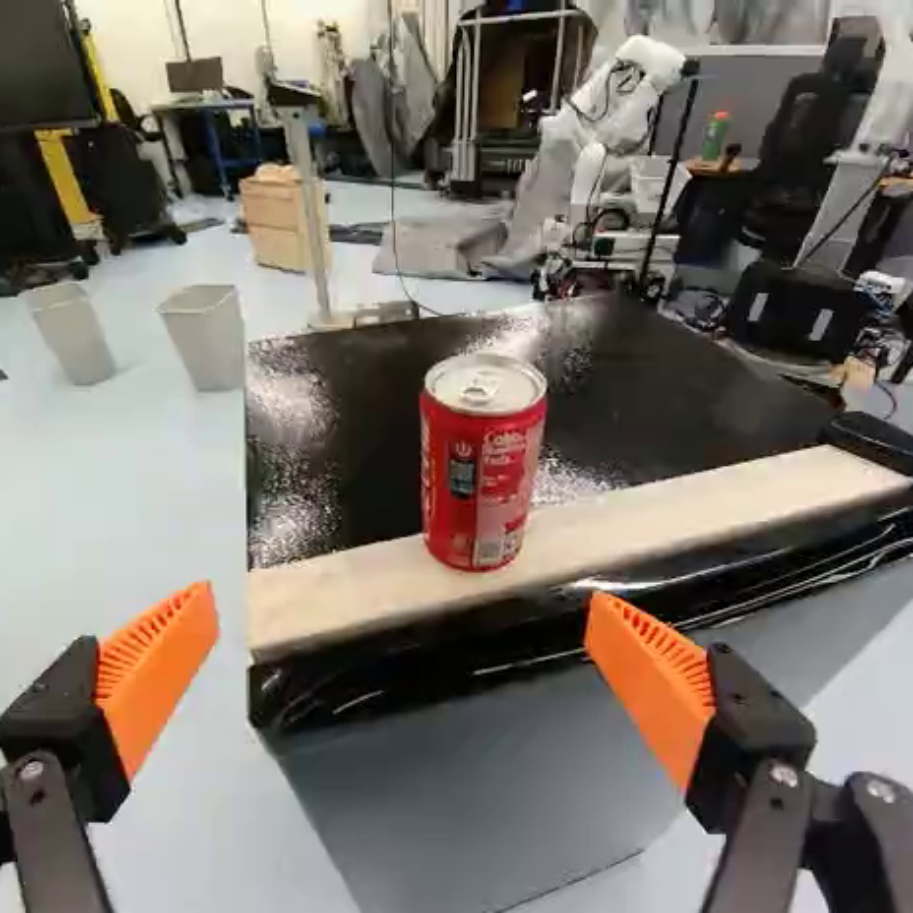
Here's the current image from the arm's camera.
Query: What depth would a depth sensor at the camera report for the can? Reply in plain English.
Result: Maybe 21.0 cm.
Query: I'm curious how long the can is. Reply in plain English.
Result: That's around 11.5 cm.
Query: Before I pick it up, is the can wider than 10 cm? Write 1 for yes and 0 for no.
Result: 0
